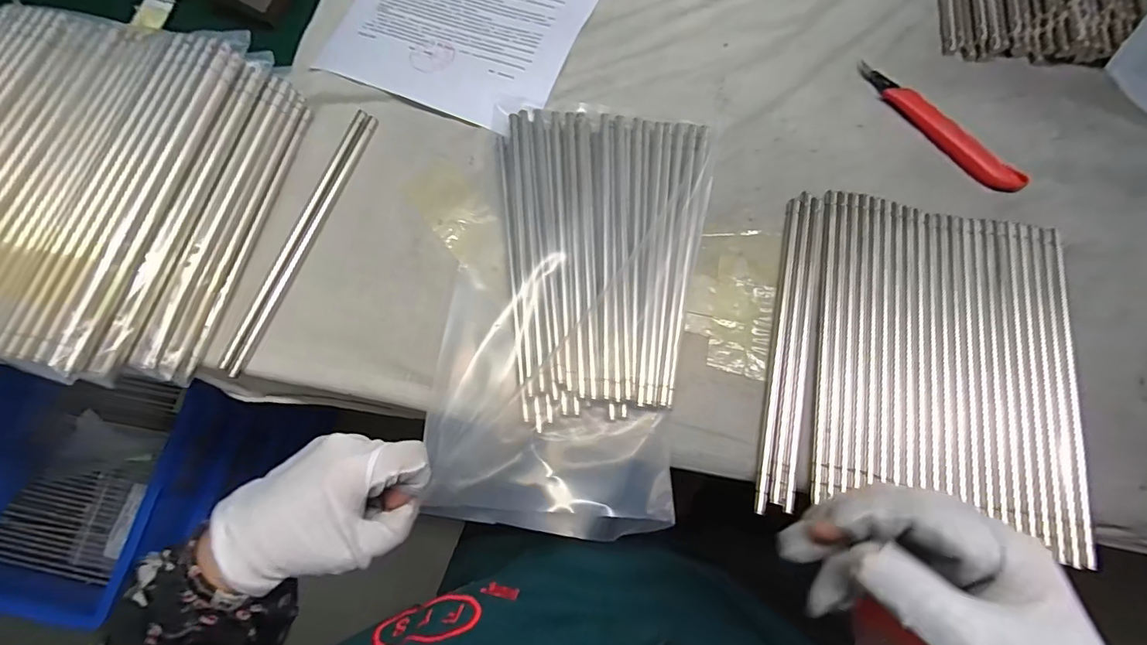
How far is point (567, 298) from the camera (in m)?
0.336
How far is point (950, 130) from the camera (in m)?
0.386
